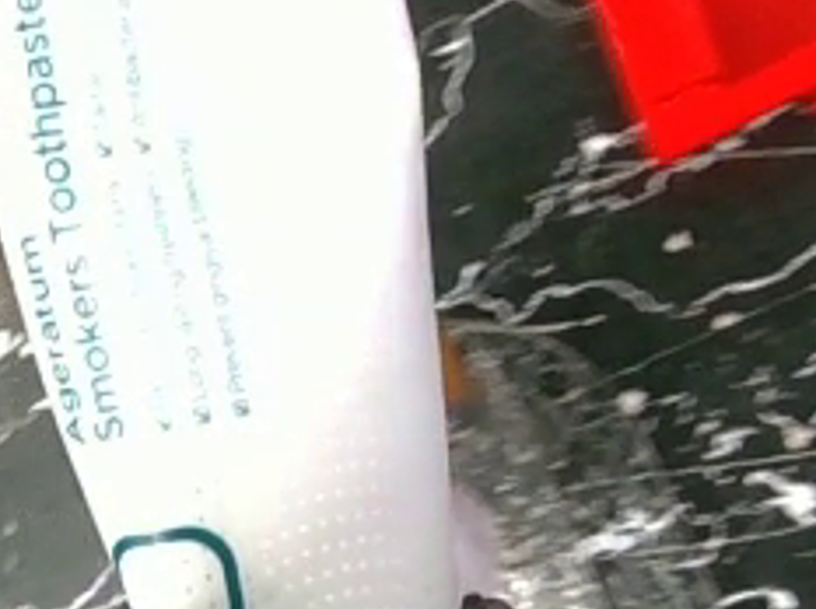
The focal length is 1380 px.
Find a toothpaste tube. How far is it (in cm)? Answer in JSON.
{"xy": [162, 50], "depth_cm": 11.0}
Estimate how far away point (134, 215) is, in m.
0.111
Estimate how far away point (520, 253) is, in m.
0.407
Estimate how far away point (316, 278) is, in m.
0.115
